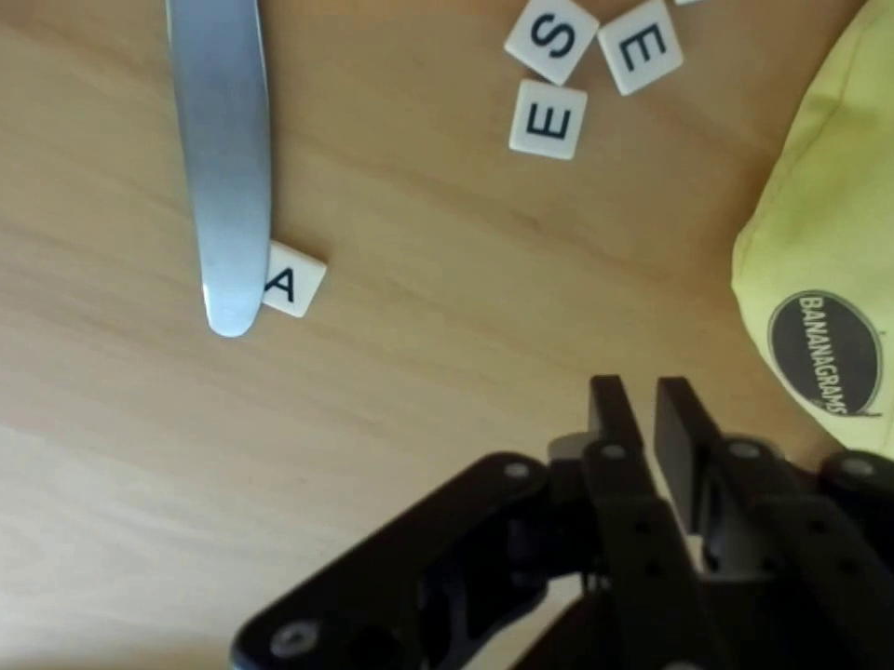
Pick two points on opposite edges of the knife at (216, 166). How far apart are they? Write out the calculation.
True size ≈ 2.2 cm
Edges: (186, 170), (270, 161)
Size in pixels = √((270 - 186)² + (170 - 161)²) = 84 px
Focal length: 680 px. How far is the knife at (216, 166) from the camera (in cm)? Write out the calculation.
Depth = focal length × true size / size in pixels = 680 × 2.2 / 84 = 17.8 cm
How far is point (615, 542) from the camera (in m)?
0.094
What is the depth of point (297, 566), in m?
0.266
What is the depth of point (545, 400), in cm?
24.0
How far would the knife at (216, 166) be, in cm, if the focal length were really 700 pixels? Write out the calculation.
Depth = focal length × true size / size in pixels = 700 × 2.2 / 84 = 18.3 cm
